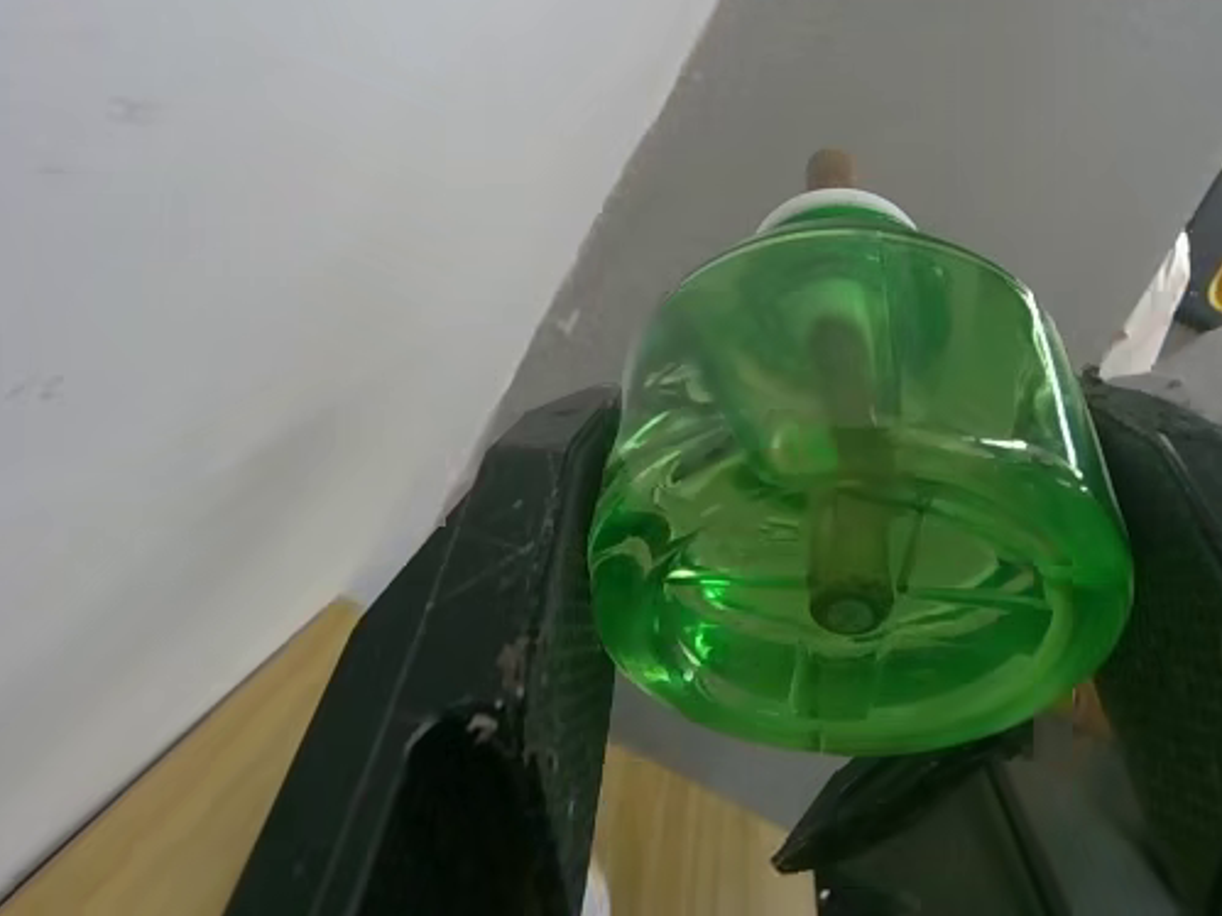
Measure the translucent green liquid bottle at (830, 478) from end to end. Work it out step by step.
Physical size ≈ 4.8 cm
Edges: (758, 239), (912, 750)
Apparent size = √((912 - 758)² + (750 - 239)²) = 534 px
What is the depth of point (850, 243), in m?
0.092
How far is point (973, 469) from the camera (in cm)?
7.0
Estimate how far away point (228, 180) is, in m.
0.233
